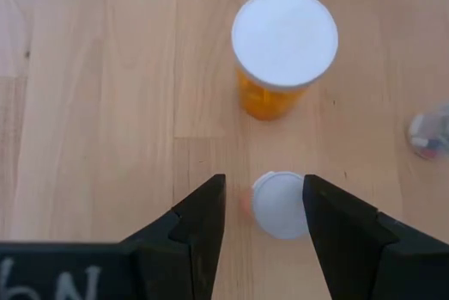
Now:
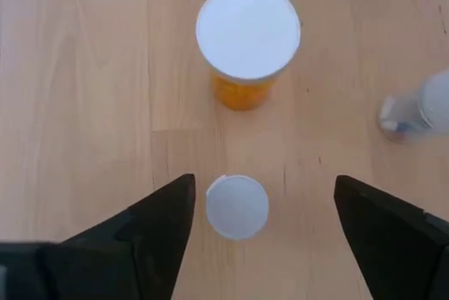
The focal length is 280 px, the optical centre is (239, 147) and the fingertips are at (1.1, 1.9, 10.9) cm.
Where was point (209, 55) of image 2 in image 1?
[243, 60]
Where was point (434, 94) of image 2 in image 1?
out of view
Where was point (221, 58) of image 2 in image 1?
[257, 64]
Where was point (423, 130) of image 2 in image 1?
out of view
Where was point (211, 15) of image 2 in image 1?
[248, 21]
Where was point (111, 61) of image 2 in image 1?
[137, 65]
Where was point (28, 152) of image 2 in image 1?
[50, 153]
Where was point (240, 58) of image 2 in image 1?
[276, 65]
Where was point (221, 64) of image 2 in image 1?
[255, 69]
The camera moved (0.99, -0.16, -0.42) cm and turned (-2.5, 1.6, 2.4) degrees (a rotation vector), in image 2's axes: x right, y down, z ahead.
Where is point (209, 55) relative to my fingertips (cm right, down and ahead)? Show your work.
Match in image 1: (243, 60)
Lens distortion: small
Without the rotation = (243, 60) rotated by (2.5, -1.6, -2.4) degrees = (231, 46)
Parallax in x = 231 - 209 = 22 px
Pixels from centre = 231 - 239 = -8 px
Depth = (focal length * move right - pixels from centre * move ahead) / parallax = (280 * 0.99 - (-8) * (-0.42)) / 22 = (277.2 - 3.36) / 22 = 273.84 / 22 = 12.4 cm
Right of the camera = (x - centre x) * depth / focal length = (209 - 239) * 12.4 / 280 = -1.3 cm
Down from the camera = (y - centre y) * depth / focal length = (55 - 147) * 12.4 / 280 = -4.1 cm
From the fingertips = (right, down, depth) - fingertips = (-1.3, -4.1, 12.4) - (1.1, 1.9, 10.9) = (-2.4, -6.0, 1.5) cm
Between the fingers? no
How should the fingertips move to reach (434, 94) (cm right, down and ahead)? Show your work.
Match in image 1: out of view, so can't triangulate
Depth by eye ≈ 13.5 cm
Right of the camera ≈ 9.6 cm
Down from the camera ≈ -2.5 cm
From the fingertips = (right, down, depth) - fingertips = (9.6, -2.5, 13.5) - (1.1, 1.9, 10.9) = (8.5, -4.4, 2.6) cm
Between the fingers? no
